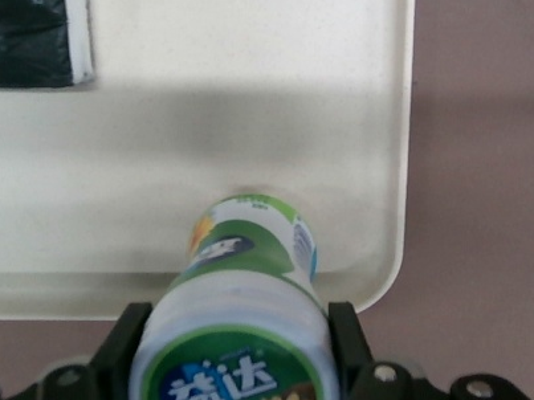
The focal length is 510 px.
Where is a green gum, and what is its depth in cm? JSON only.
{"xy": [239, 359], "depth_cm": 12.4}
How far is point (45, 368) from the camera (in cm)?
26.0
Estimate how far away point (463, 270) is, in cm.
24.3
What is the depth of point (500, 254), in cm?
24.0
